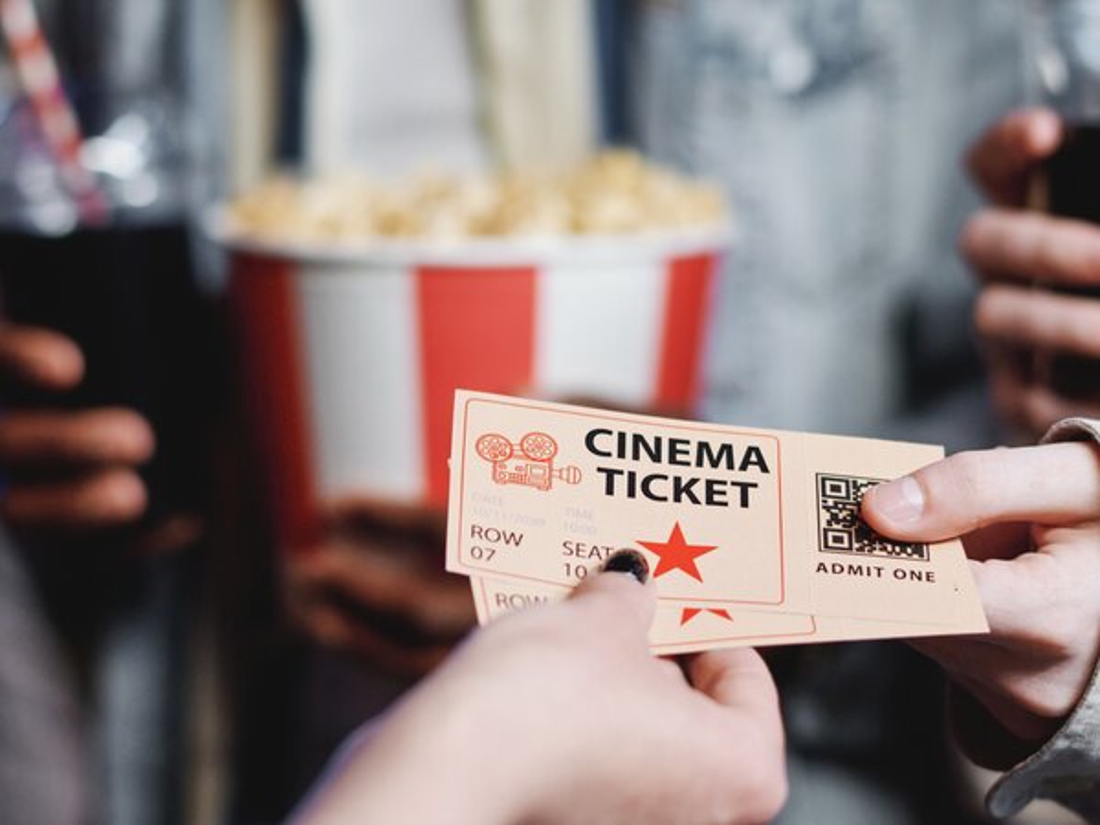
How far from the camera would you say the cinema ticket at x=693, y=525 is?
476 mm
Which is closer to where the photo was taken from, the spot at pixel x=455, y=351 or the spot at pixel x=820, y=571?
The spot at pixel x=820, y=571
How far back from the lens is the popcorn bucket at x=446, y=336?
709 mm
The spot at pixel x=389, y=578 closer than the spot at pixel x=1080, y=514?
No
